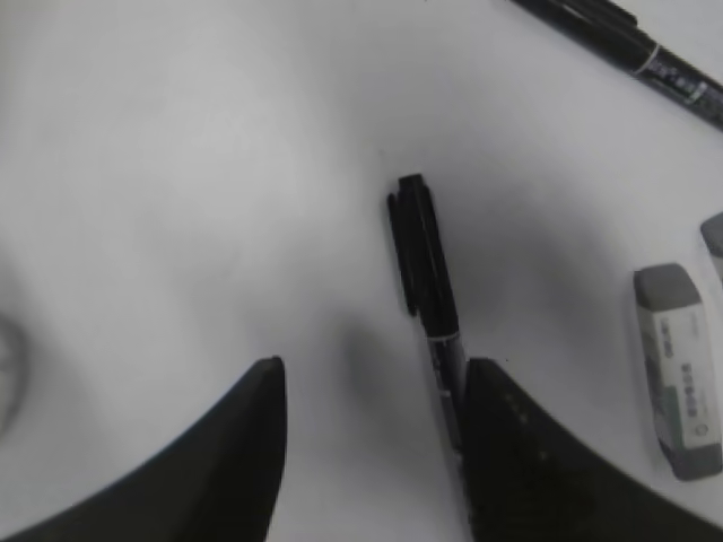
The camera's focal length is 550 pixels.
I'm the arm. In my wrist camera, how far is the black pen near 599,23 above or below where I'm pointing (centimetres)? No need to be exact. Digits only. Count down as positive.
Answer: -8
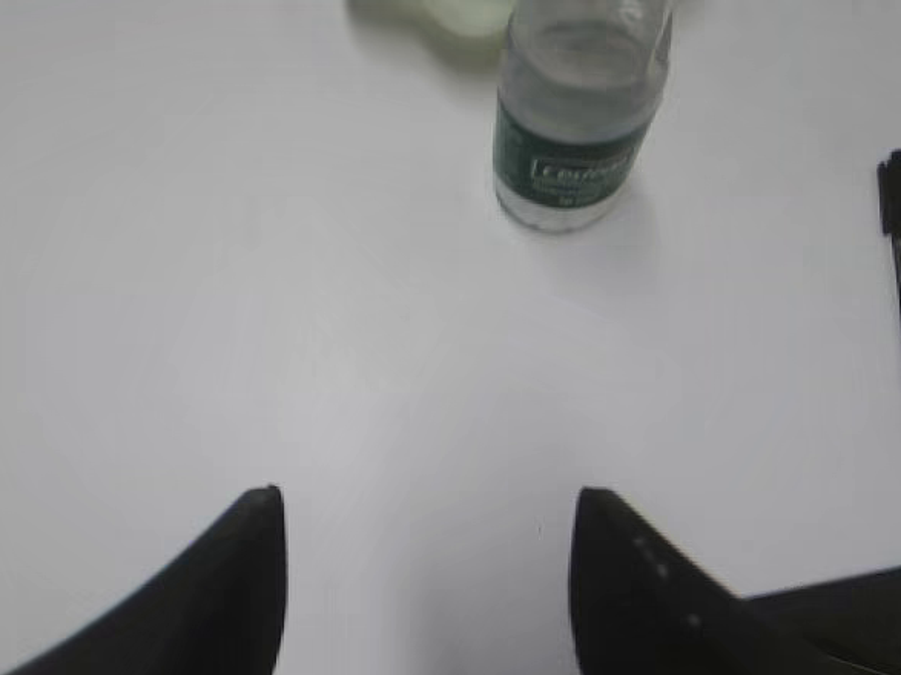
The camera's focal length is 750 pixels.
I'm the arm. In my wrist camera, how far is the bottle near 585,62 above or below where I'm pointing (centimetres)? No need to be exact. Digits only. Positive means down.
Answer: -7
